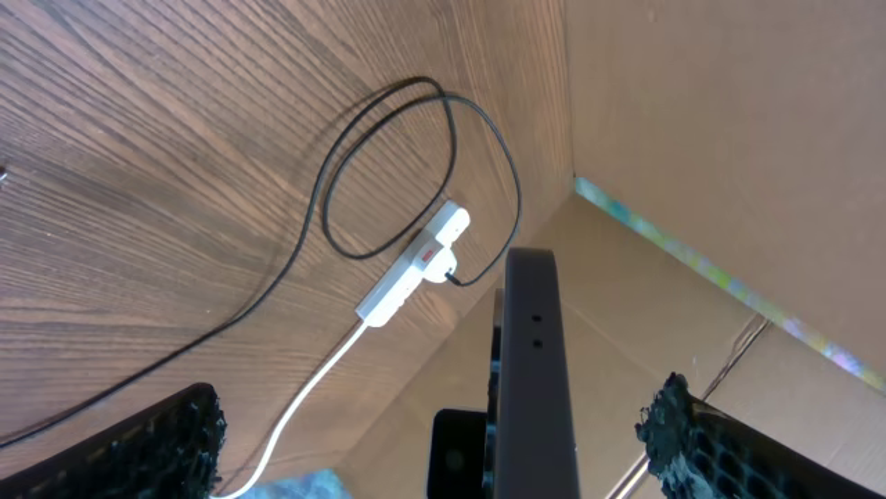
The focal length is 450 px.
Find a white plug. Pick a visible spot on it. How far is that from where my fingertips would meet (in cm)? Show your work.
Where the fingertips would meet: at (439, 409), depth ~ 9.5 cm
White plug: at (425, 262), depth ~ 58.9 cm
Forward = object depth - fingertip depth = 58.9 - 9.5 = 49.4 cm
Right of the fingertips ~ -2.3 cm
Down from the fingertips ~ -1.7 cm
Straight-line distance = sqrt(forward**2 + right**2 + down**2) = sqrt(49.4**2 + (-2.3)**2 + (-1.7)**2) = 49.5 cm
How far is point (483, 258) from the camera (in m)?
0.85
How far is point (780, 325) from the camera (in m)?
0.81
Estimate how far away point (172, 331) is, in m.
0.41
